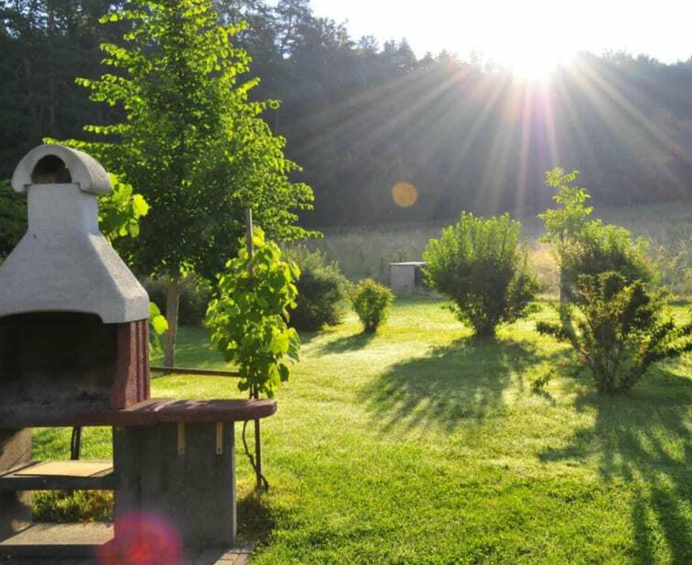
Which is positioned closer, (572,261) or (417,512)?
(417,512)

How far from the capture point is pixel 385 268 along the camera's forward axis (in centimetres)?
2988

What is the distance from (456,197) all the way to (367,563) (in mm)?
55916

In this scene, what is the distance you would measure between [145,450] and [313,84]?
52.7 m

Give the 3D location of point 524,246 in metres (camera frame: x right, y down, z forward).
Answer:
(3.95, -0.79, 16.05)

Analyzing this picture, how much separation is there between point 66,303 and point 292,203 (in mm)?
7743

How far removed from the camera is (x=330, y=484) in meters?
5.98

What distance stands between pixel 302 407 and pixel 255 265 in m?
3.82

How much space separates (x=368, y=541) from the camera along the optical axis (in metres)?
4.81

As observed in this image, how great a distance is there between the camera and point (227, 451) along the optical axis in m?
4.90

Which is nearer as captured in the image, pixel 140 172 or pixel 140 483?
pixel 140 483

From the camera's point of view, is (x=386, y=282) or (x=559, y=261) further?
(x=386, y=282)

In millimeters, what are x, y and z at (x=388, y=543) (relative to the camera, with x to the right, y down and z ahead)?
(279, 1717, 4772)

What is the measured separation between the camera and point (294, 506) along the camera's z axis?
5.44 metres

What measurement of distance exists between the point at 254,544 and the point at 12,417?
1.78 meters

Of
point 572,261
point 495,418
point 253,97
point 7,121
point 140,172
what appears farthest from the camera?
point 253,97

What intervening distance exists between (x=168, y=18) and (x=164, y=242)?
3.49m

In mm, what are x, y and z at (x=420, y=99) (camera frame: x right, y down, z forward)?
(6272, -15401, 60718)

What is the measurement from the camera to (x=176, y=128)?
11.2 metres

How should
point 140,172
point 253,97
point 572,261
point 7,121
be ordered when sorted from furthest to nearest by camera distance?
point 253,97 > point 7,121 > point 572,261 > point 140,172

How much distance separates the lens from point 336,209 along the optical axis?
5469 cm

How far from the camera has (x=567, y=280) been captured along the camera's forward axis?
15.6 metres

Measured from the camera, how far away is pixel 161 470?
4915 millimetres
